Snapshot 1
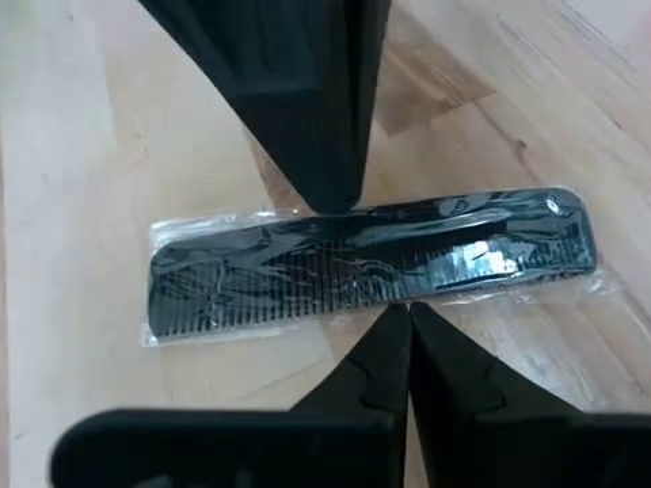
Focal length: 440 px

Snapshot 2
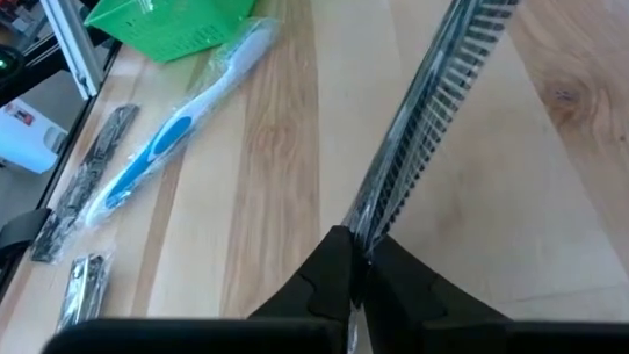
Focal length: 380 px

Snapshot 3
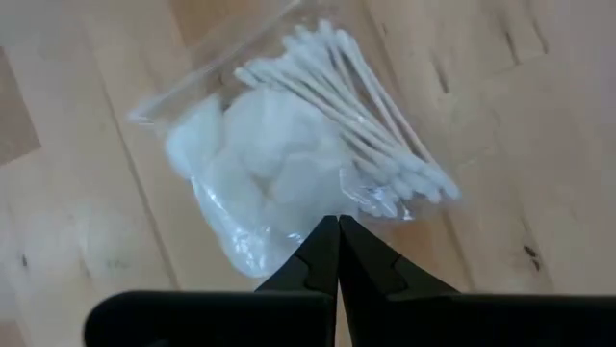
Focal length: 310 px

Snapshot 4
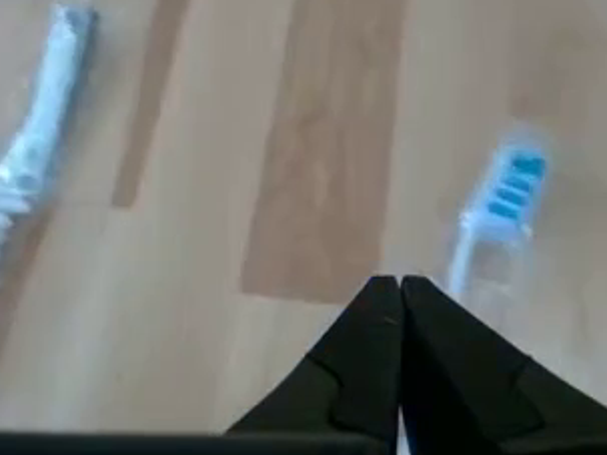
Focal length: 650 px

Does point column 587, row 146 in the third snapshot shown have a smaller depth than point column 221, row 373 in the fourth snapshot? yes
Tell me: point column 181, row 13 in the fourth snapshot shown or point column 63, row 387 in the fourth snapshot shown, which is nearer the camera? point column 63, row 387 in the fourth snapshot shown
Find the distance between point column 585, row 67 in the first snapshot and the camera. 5.6 in
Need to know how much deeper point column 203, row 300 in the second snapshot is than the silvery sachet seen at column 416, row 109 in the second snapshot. 2.9 in
